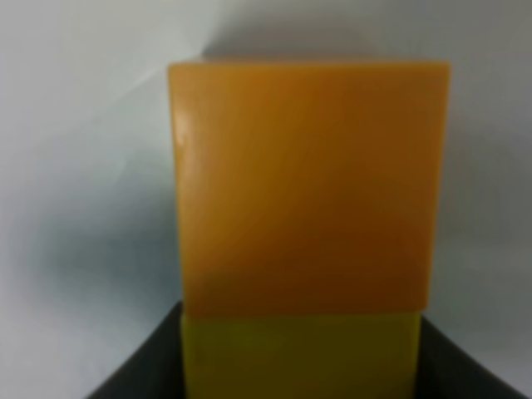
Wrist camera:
The range from the camera to the yellow cube at pixel (299, 357) is 10.4 centimeters.
The real width of the orange cube at pixel (307, 187) is roughly 4.8 centimeters.
The estimated depth of the orange cube at pixel (307, 187) from the camera is 9.4 centimeters.
Between the yellow cube at pixel (299, 357) and the orange cube at pixel (307, 187), the distance is 3.6 centimeters.
